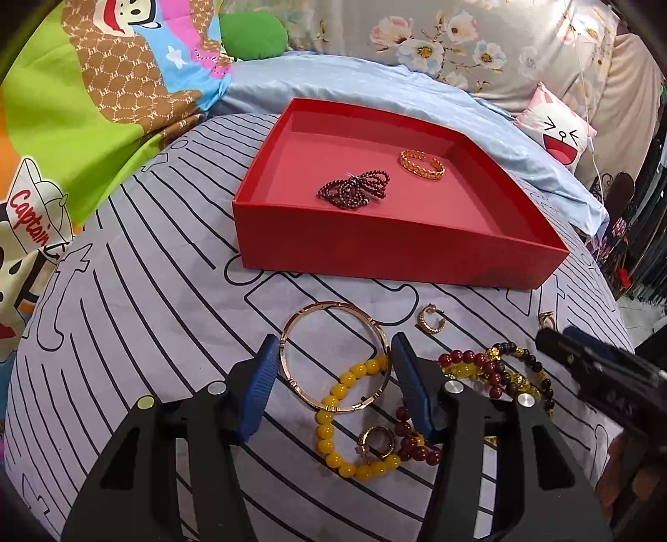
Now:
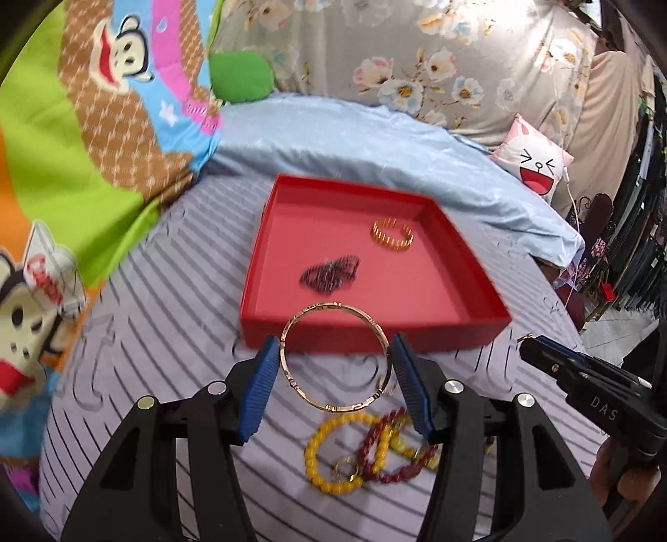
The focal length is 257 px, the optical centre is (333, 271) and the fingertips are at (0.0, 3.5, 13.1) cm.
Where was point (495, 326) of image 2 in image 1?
[551, 258]
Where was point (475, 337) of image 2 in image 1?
[528, 274]
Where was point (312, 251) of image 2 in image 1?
[332, 170]
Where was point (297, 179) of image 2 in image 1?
[315, 101]
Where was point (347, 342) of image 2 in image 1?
[376, 264]
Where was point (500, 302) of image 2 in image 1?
[554, 233]
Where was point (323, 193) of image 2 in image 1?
[344, 119]
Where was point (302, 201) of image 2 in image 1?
[320, 129]
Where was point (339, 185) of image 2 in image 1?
[363, 111]
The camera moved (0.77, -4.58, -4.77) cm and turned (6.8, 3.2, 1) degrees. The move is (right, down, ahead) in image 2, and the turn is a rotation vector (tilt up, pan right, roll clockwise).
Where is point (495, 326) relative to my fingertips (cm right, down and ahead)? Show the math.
Same point in image 1: (551, 258)
Lens distortion: too large to triangulate
Depth ≈ 20.0 cm
Right of the camera ≈ 14.9 cm
Down from the camera ≈ 5.1 cm
From the fingertips = (right, down, depth) - fingertips = (14.9, 5.1, 20.0) - (0.0, 3.5, 13.1) = (14.9, 1.6, 6.9) cm
Between the fingers? no
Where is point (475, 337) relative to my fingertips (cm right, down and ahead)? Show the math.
Same point in image 1: (528, 274)
Lens distortion: too large to triangulate
Depth ≈ 21.0 cm
Right of the camera ≈ 13.3 cm
Down from the camera ≈ 6.3 cm
From the fingertips = (right, down, depth) - fingertips = (13.3, 6.3, 21.0) - (0.0, 3.5, 13.1) = (13.3, 2.8, 7.9) cm
Between the fingers? no
